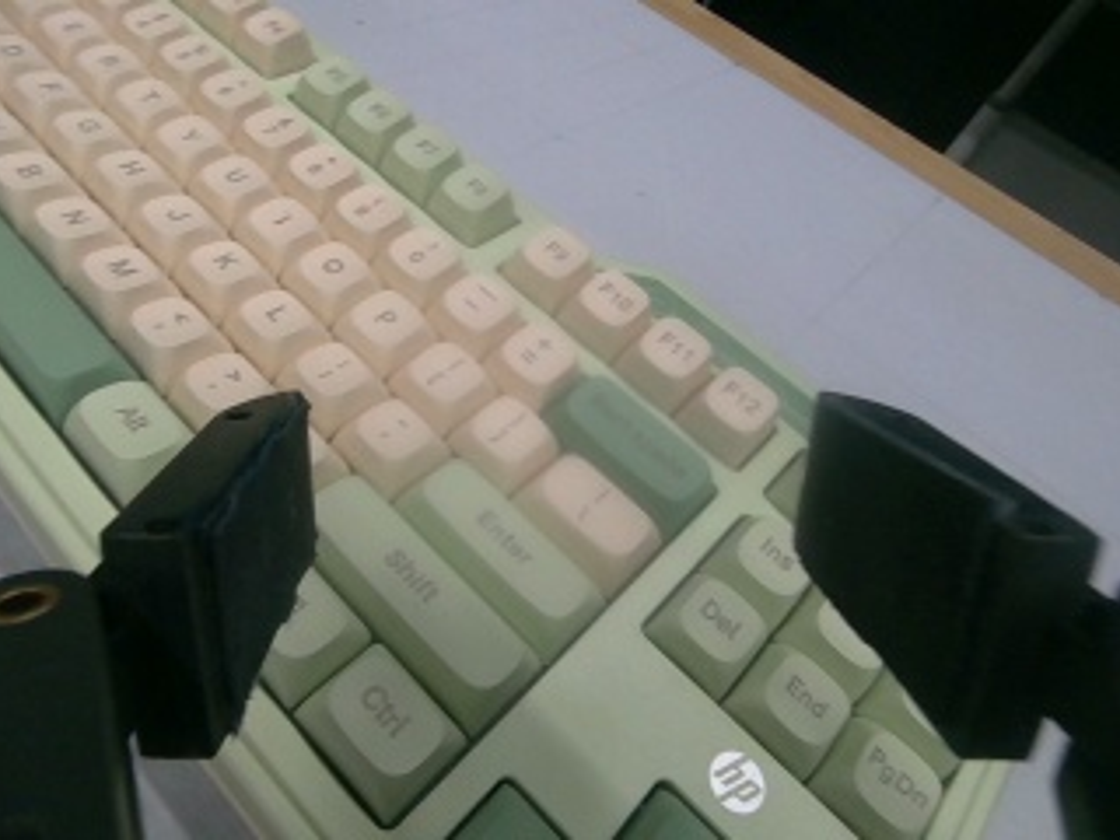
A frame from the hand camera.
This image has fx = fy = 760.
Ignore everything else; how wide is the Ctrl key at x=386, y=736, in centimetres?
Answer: 2.1 cm
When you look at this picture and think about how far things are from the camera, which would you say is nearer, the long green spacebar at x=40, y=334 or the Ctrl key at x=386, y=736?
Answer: The Ctrl key
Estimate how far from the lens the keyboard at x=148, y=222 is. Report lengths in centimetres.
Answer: 17.0 cm
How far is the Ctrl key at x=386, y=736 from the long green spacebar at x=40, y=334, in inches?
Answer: 4.0 in
